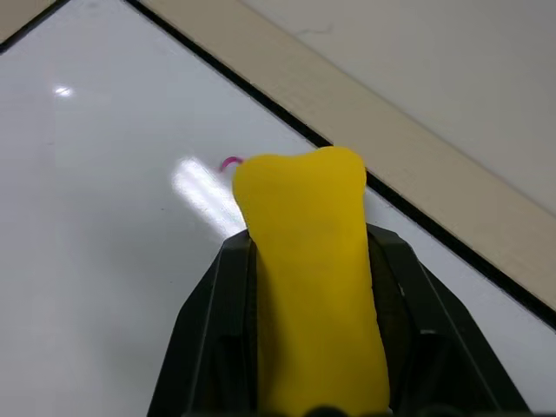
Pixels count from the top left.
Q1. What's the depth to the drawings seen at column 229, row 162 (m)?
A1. 0.119 meters

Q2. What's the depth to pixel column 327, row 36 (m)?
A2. 0.136 meters

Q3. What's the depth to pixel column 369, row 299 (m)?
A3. 0.080 meters

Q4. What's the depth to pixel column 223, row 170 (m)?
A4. 0.118 meters

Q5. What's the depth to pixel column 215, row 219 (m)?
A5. 0.115 meters

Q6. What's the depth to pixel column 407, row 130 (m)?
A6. 0.120 meters

